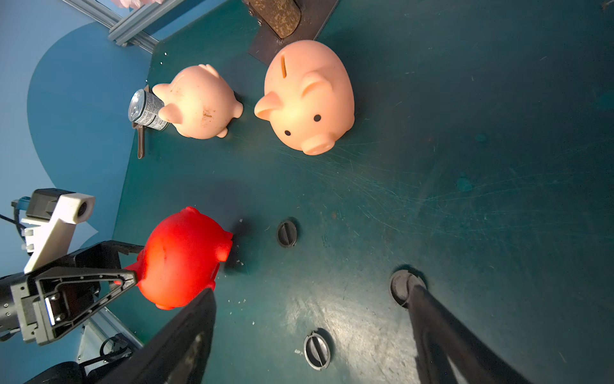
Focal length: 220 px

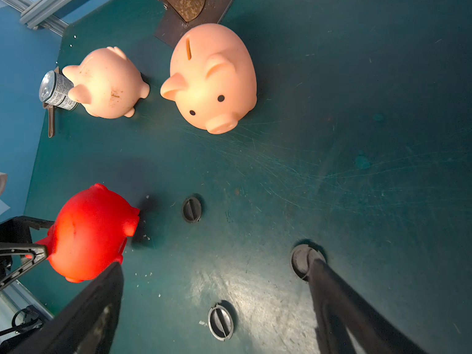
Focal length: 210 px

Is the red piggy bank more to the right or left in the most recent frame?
left
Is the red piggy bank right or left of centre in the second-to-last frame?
left
